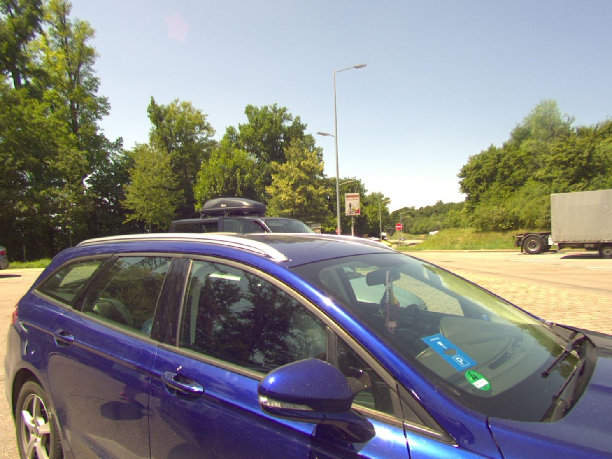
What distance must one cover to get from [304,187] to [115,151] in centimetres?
2779

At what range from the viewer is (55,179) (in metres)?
26.4

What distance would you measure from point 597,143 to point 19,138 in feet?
151

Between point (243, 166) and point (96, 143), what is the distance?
525 inches

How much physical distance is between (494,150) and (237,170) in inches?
1279

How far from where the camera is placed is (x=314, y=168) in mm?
25255

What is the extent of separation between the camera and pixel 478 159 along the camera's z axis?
52.5 meters

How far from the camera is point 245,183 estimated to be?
34688 millimetres

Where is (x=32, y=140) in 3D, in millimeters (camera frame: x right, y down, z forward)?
(-17371, -5501, 24855)

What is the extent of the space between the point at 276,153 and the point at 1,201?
169 feet

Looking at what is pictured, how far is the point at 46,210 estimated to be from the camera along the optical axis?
27.0 meters

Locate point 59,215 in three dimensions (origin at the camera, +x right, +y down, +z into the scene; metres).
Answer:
(-17.19, -0.92, 27.41)

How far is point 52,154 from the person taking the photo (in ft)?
87.2

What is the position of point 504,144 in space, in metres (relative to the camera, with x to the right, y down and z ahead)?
(23.61, -9.86, 51.19)

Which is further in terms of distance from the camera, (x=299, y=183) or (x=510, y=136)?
(x=510, y=136)

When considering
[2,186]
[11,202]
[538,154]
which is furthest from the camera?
[538,154]

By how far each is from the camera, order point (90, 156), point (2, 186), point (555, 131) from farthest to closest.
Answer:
point (555, 131) → point (90, 156) → point (2, 186)

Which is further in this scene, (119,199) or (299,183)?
(119,199)

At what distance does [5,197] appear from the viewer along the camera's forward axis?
2325 cm

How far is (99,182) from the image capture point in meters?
36.8

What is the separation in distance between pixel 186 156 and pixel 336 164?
27.7 metres

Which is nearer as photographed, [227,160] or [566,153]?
[227,160]

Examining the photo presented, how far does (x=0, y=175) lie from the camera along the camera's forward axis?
2736 centimetres
